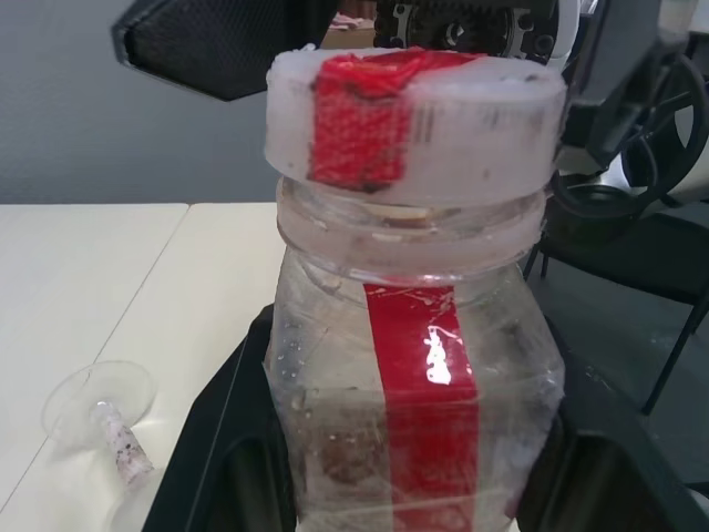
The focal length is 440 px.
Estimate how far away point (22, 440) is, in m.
0.305
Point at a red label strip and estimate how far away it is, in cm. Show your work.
Location: (424, 368)
Edge pixels: (386, 412), (477, 401)
Size in pixels = sqrt((477 - 386)^2 + (412 - 401)^2) = 92 px
Real size: about 1.2 cm
Distance from the camera = focal length * real size / size in pixels = 440 * 1.2 / 92 = 5.7 cm
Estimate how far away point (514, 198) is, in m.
0.057
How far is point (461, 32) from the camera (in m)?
0.115
